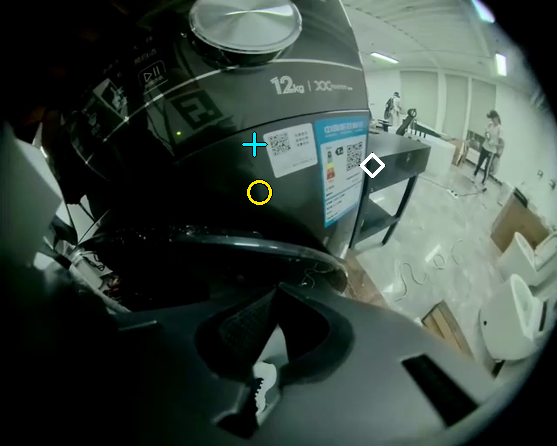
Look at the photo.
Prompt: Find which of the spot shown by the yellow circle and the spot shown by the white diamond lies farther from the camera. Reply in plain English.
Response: The spot shown by the white diamond is further.

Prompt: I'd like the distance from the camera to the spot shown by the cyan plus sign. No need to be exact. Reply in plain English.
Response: About 79 mm.

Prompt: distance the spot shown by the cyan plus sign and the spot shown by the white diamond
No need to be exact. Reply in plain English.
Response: Best guess: 462 mm.

